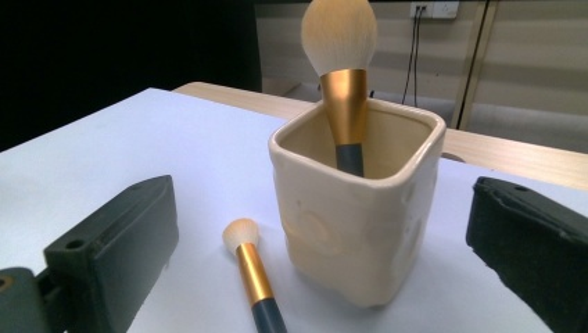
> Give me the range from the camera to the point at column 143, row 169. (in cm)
about 36 centimetres
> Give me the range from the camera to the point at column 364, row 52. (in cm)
about 18 centimetres
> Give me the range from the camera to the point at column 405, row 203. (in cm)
about 14 centimetres
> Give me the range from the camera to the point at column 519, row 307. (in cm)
about 19 centimetres
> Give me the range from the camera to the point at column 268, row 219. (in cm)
about 27 centimetres
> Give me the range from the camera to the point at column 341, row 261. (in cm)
about 17 centimetres
